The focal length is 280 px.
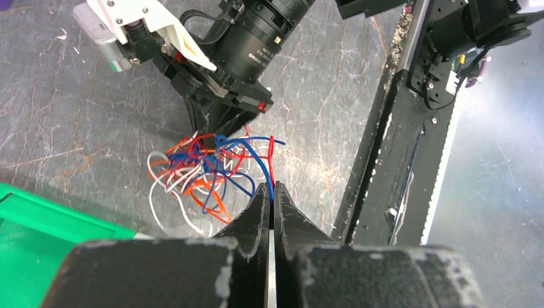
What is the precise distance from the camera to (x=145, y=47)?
16.2 cm

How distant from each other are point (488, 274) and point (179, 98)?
1.805 ft

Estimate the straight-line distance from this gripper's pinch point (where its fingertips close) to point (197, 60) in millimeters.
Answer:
106

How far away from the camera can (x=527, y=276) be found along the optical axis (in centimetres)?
48.2

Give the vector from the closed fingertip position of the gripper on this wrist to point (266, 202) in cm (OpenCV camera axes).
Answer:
(-0.2, 0.0, -3.5)

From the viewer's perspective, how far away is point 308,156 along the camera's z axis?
36.5cm

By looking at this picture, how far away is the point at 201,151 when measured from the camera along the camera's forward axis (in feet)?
0.96

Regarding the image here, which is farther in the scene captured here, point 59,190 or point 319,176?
point 319,176

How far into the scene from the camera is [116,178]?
0.29 metres

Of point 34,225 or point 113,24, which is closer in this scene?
point 113,24

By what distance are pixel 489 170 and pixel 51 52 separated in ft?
2.10

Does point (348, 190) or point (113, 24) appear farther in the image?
point (348, 190)

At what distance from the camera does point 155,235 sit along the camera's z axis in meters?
0.30

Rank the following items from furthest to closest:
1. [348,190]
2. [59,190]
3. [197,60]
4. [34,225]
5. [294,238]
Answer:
[348,190] → [59,190] → [34,225] → [197,60] → [294,238]

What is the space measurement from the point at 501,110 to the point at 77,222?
652 mm

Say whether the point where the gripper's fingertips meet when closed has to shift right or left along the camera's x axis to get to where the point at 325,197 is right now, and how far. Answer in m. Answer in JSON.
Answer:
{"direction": "right", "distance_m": 0.068}

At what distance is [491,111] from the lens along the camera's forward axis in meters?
0.48

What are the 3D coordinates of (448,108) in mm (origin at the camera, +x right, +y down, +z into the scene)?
(281, -74, 449)

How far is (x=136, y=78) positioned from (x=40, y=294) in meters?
0.23

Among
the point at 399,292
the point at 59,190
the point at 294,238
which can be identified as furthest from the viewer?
the point at 59,190

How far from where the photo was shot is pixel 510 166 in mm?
490

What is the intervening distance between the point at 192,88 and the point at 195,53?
2.7cm

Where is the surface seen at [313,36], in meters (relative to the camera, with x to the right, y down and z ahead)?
(0.051, -0.163, 0.382)

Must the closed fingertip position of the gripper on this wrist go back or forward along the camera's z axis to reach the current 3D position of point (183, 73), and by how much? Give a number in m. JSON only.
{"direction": "forward", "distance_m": 0.053}

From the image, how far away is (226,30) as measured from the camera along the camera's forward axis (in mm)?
215

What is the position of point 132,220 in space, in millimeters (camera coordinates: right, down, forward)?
(-153, 70, 292)
